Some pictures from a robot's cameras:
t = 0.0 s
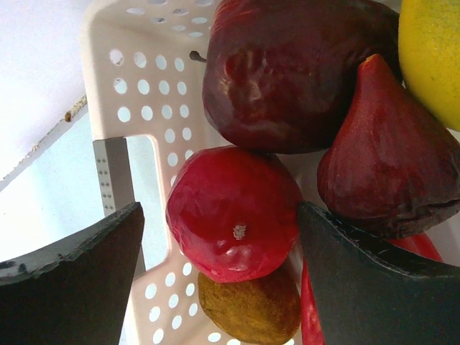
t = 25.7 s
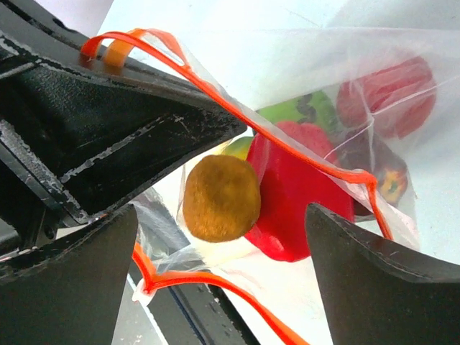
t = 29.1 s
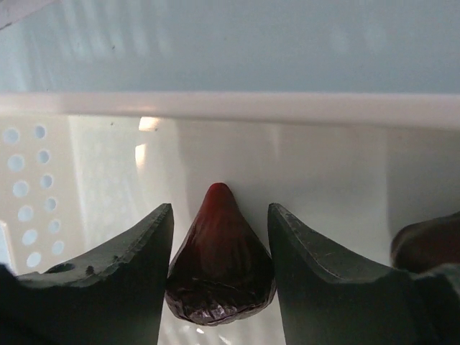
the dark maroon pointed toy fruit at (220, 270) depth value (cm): 12.6
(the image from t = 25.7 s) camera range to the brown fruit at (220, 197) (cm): 17.1
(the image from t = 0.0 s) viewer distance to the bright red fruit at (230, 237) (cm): 13.6
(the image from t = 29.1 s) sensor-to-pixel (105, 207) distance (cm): 19.5
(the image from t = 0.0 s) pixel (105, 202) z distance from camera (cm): 16.4
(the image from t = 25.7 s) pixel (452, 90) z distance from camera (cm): 27.4
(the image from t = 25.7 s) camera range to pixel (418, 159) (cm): 28.6
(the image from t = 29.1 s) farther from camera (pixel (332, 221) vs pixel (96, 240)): pixel (96, 240)
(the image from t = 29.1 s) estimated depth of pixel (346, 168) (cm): 13.5
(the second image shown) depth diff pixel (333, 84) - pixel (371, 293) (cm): 24.5
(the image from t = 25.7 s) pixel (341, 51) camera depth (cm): 32.6
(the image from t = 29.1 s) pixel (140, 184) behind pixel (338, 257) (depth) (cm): 9.7
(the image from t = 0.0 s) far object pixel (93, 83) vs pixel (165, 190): pixel (165, 190)
